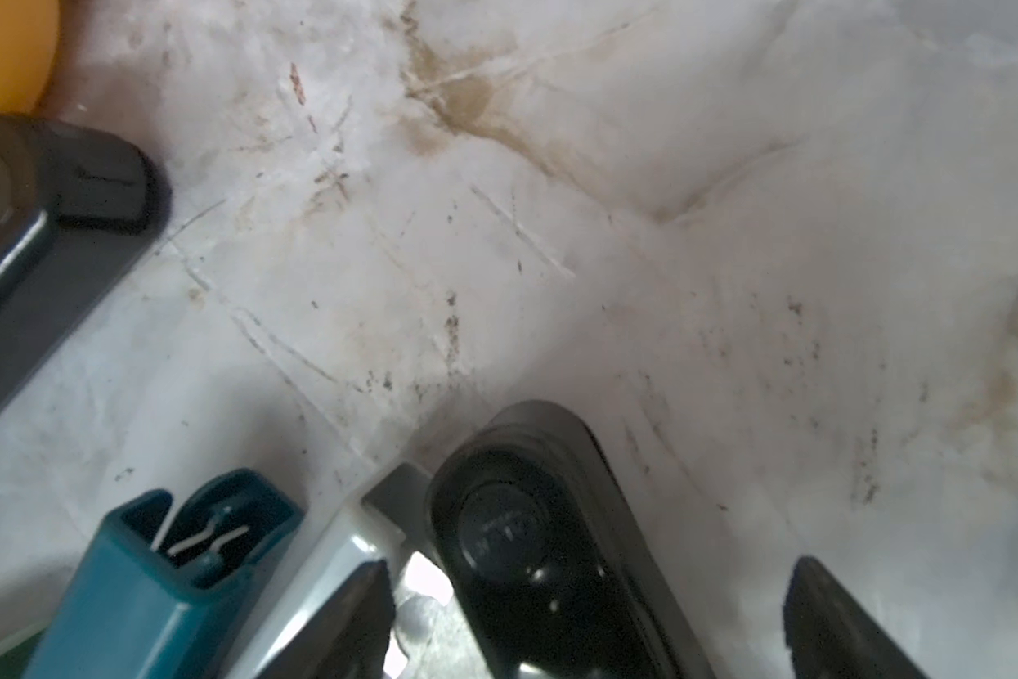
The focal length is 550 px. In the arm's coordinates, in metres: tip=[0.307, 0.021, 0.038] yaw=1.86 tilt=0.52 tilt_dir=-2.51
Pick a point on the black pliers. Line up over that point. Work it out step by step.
Black pliers: at (557, 598)
Going straight down, the gripper lands at: (594, 592)
Error right in the image ≈ -0.006 m
Error up in the image ≈ 0.002 m
Image right, in the arm's axes = (cos(yaw), sin(yaw)) = (cos(1.86), sin(1.86)) = (-0.285, 0.958)
Image up, in the arm's axes = (-sin(yaw), cos(yaw)) = (-0.958, -0.285)
Move = error right × image right + error up × image up = -0.006 × (-0.285, 0.958) + 0.002 × (-0.958, -0.285) = (0.000, -0.006) m
Goal = tip + move = (0.307, 0.021) + (0.000, -0.006) = (0.307, 0.015) m
Length of the move = √(0.000² + (-0.006)²) = 0.006 m
Lined up already (within 0.02 m)? 0.006 < 0.02, so yes
